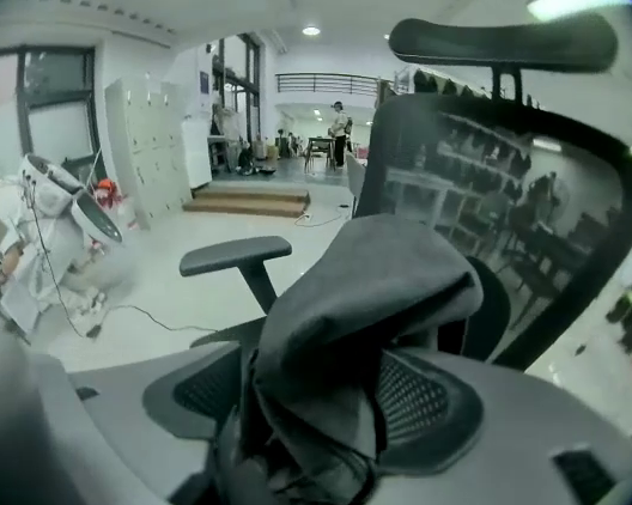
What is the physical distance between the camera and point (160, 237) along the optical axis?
158.9cm

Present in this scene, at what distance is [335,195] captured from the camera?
2.731m

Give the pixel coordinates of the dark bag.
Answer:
(364, 299)

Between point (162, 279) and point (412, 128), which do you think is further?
point (162, 279)

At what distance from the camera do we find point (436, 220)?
310 millimetres

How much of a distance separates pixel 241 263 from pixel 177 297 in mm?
1054

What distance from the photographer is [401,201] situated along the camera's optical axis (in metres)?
0.360

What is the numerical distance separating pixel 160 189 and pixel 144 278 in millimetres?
1339

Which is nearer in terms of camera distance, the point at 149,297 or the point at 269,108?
the point at 149,297

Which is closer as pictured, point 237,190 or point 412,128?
point 412,128

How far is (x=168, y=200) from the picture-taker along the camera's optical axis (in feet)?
6.283

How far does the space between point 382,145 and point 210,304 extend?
47.58 inches

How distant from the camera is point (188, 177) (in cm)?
219.8

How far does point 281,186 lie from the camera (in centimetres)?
269.3

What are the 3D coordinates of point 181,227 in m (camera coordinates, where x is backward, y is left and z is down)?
(-1.794, 1.579, -0.295)

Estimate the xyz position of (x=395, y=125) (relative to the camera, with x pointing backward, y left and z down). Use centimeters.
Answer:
(-33.7, -17.9, -28.1)

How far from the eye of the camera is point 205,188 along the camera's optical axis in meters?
2.542

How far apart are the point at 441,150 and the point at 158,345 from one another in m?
1.391
